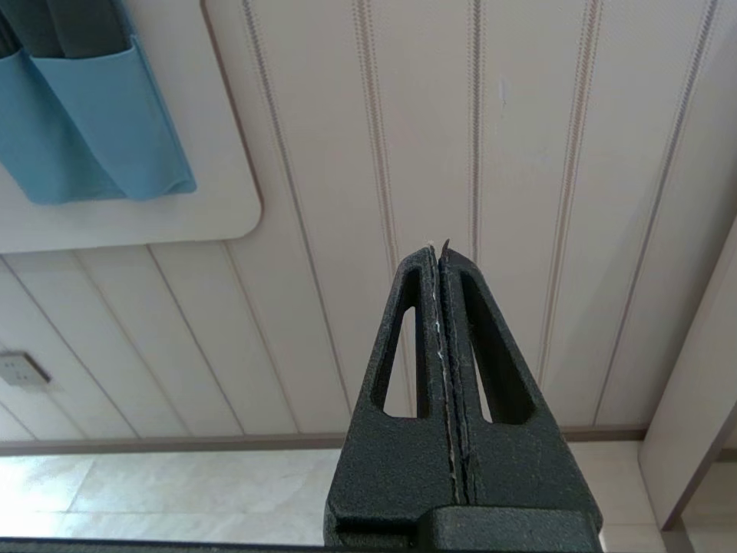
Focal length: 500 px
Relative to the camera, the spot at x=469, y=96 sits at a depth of 59 cm.
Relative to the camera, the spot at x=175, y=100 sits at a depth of 58 cm.
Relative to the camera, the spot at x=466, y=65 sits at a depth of 57 cm.
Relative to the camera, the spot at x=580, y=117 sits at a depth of 60 cm.
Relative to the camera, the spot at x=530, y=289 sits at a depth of 79 cm.
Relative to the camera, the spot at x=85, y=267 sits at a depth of 78 cm.
